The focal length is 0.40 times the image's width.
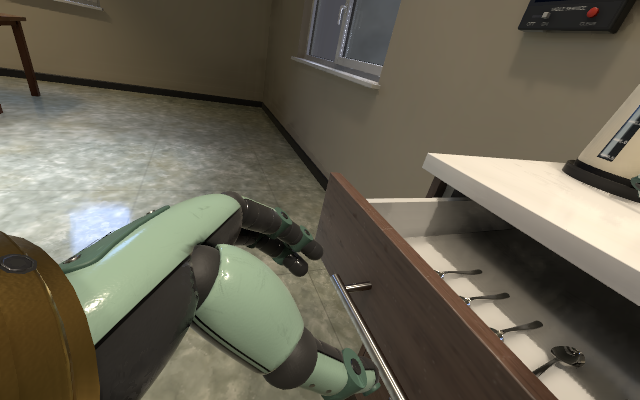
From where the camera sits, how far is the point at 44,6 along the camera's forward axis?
327.3 cm

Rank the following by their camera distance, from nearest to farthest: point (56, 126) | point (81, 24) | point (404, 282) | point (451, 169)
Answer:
point (404, 282) < point (451, 169) < point (56, 126) < point (81, 24)

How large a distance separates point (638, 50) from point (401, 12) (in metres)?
1.074

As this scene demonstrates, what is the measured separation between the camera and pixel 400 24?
1.476m

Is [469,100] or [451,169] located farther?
[469,100]

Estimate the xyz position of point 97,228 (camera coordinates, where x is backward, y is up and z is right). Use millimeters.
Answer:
(-1441, -151, -1176)

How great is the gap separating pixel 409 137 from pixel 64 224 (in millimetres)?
1854

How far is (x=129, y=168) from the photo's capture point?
2.050 meters

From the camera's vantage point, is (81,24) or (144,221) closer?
(144,221)

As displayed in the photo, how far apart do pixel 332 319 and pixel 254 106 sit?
13.908 feet

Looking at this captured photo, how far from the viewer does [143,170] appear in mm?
2065

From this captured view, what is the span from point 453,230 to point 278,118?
355.0 centimetres

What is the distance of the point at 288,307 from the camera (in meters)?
0.081

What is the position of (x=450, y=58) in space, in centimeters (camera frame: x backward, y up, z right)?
(-118.6, 61.6, 56.8)

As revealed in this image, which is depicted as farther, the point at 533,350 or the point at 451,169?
the point at 451,169

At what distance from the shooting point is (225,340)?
7.2cm

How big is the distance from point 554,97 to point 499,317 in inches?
32.43

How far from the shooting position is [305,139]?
2.825 m

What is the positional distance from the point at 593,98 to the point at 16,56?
5.471 metres

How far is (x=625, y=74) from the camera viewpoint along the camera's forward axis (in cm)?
70.0

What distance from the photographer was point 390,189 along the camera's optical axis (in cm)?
157.2

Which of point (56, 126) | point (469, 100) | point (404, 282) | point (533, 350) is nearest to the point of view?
point (404, 282)

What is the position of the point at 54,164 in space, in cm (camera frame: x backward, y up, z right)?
(-189.8, 24.7, -184.8)
